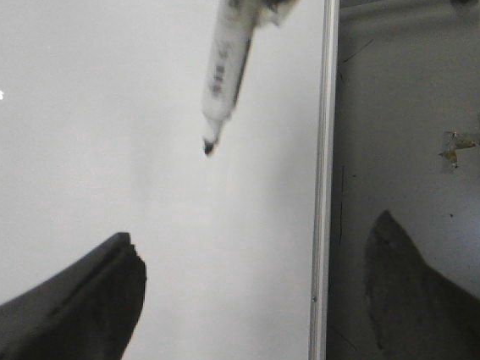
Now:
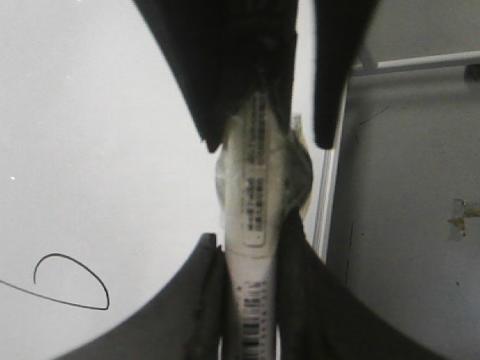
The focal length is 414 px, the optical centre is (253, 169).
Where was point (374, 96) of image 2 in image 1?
[357, 29]
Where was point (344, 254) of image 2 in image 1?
[338, 197]
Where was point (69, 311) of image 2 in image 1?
hidden
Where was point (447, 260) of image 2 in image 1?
[440, 194]
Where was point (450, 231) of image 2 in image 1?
[442, 164]
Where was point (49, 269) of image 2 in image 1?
hidden
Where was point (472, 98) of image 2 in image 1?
[460, 23]
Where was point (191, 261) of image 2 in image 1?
on the gripper
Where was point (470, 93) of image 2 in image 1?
[457, 17]
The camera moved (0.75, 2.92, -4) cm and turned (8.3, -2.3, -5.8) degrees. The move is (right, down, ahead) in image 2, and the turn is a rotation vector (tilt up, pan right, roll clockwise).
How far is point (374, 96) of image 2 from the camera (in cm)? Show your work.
Same point in image 1: (357, 29)
Lens distortion: small
With the camera's turn undone = (357, 29) rotated by (-8.3, 2.3, 5.8) degrees = (381, 103)
Shift in x = 381 - 374 = 7 px, too small to triangulate
Depth by eye ~ 123.4 cm
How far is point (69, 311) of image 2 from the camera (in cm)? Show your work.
Same point in image 1: hidden, so can't triangulate
Depth by eye ~ 30.2 cm
